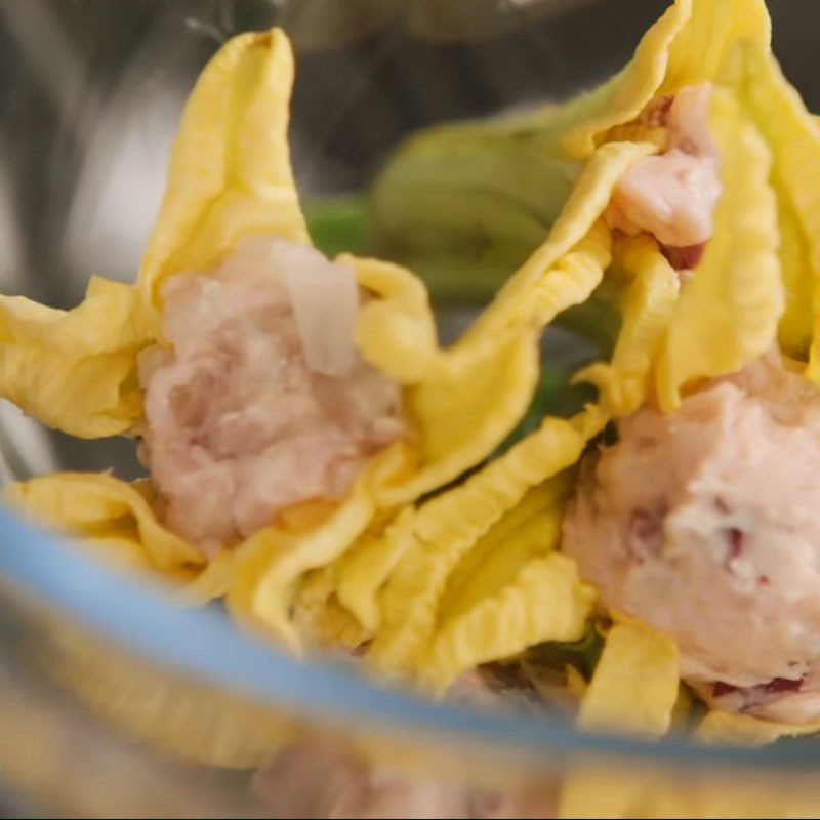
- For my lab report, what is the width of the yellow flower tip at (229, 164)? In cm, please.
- Somewhere near 1.8cm.
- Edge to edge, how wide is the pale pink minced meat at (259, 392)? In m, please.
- It measures about 0.036m.
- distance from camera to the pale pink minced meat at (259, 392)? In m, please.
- 0.262m or so.
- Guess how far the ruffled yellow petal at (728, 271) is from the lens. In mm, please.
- That's 243mm.
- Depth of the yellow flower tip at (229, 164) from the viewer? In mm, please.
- About 275mm from the camera.
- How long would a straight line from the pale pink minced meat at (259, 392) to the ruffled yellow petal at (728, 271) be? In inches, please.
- Straight line: 2.5in.
